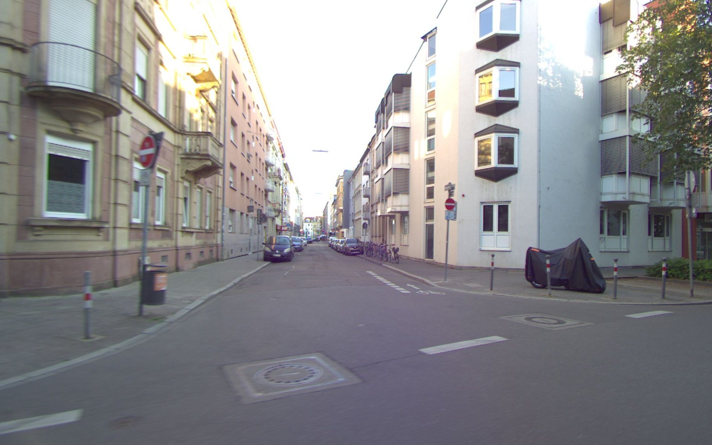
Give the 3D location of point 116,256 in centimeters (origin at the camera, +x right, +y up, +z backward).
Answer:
(-628, -86, -1029)

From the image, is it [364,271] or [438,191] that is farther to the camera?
[438,191]

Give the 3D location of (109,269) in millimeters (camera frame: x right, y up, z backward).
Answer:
(-6369, -1177, -10127)

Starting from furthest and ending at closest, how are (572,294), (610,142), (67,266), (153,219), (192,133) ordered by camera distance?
(610,142) → (192,133) → (153,219) → (572,294) → (67,266)

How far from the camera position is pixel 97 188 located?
977 cm

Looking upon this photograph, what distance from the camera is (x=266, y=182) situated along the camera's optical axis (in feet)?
139

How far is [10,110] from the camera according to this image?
829cm

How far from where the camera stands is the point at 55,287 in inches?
340

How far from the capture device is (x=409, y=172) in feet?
88.4

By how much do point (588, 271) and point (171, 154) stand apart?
47.8 ft

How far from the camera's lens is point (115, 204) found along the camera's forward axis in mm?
10289

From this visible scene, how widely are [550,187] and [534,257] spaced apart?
685 centimetres

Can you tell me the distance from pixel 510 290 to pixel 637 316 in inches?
151

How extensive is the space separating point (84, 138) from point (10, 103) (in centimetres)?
147

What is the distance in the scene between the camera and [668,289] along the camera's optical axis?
11.0 m

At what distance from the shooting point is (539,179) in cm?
1676

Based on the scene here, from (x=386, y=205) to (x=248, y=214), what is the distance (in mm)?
11510

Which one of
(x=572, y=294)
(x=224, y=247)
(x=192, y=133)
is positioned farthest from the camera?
(x=224, y=247)

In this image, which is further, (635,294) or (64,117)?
(635,294)

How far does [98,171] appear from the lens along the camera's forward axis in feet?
32.1

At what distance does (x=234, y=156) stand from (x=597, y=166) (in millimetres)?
21124

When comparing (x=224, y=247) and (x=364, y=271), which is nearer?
(x=364, y=271)

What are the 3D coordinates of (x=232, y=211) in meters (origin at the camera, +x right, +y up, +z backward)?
(-8.18, 0.68, -25.69)
